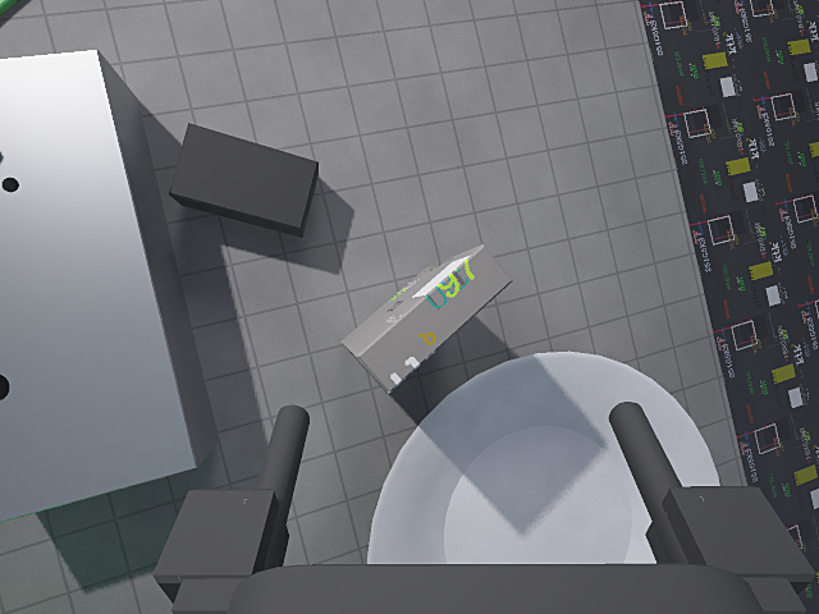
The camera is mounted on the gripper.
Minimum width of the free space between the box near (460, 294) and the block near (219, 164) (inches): 2.0
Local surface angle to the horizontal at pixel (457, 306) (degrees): 0
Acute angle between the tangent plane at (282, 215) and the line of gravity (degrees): 89
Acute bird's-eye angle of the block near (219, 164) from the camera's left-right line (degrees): 13
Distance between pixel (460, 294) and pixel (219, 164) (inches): 4.8
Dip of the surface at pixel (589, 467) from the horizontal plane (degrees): 0
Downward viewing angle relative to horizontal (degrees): 78
